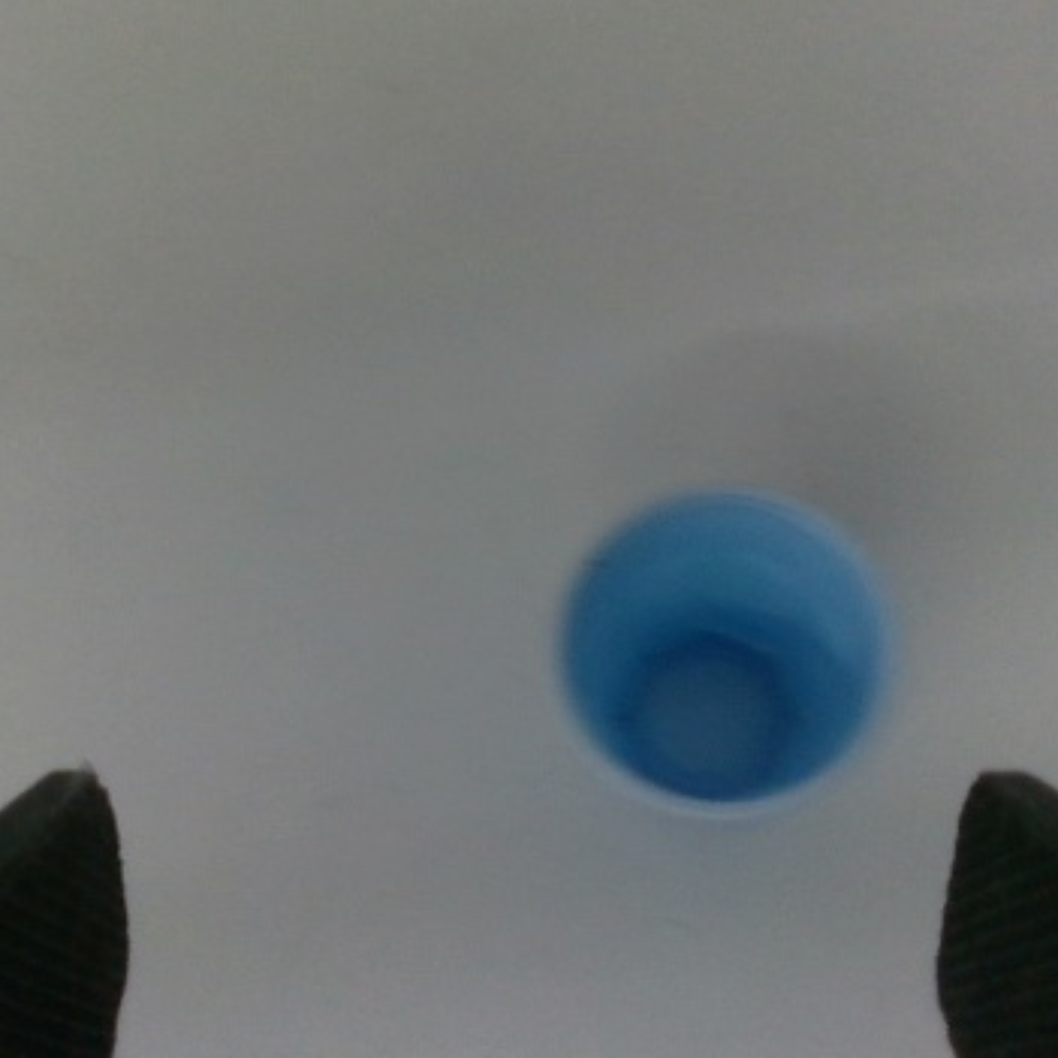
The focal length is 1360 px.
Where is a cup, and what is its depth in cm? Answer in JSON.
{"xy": [727, 652], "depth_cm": 35.3}
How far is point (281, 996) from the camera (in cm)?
34.0
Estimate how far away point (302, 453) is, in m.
0.392
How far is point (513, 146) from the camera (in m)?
0.420
